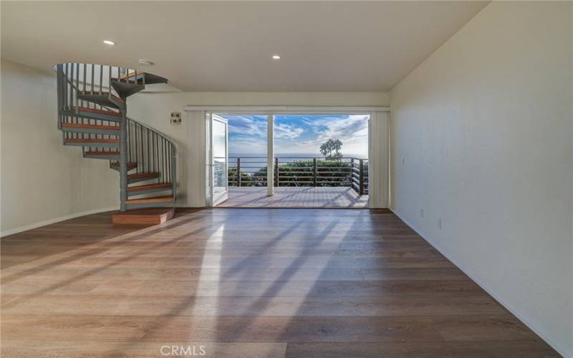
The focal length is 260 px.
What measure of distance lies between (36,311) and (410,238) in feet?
12.0

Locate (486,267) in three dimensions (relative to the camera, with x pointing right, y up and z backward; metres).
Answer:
(1.60, -0.71, -2.08)

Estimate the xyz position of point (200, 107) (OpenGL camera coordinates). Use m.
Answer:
(-1.67, 1.38, -5.06)

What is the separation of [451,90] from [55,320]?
3.82 m

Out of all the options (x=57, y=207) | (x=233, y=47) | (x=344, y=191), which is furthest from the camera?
(x=344, y=191)

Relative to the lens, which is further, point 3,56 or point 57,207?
point 57,207

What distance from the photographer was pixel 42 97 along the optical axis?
390 centimetres

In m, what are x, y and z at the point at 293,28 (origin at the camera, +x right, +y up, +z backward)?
(0.06, 1.41, -2.46)

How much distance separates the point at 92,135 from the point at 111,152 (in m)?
1.01

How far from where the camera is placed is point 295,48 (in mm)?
2910

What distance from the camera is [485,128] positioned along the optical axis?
2.10 metres

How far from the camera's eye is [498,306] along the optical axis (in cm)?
188

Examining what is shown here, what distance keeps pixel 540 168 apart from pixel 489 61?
100 cm

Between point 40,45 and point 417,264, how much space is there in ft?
15.4

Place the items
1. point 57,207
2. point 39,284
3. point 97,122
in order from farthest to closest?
1. point 97,122
2. point 57,207
3. point 39,284

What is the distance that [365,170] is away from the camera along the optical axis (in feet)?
22.6

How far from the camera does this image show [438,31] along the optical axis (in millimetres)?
2510

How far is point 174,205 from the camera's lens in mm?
5004

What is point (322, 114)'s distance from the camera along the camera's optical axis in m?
5.12

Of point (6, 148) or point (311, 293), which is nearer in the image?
point (311, 293)

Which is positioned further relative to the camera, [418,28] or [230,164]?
[230,164]

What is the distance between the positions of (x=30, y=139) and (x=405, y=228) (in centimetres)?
553

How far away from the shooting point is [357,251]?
292 cm
